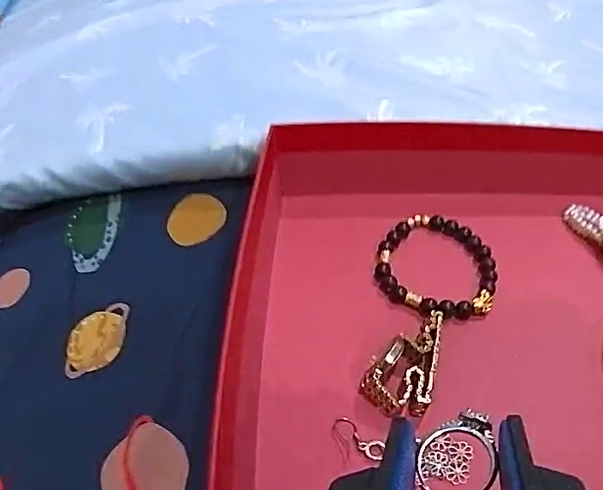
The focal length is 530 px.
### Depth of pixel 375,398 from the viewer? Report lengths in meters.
I'd estimate 0.203 m.

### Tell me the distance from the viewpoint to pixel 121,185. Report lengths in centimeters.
Its depth is about 30.5 cm.

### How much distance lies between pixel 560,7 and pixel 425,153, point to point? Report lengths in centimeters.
Roughly 30.7 cm.

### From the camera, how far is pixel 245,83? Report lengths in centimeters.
Roughly 33.3 cm.

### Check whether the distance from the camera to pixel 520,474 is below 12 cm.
yes

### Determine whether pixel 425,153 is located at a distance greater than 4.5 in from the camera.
yes

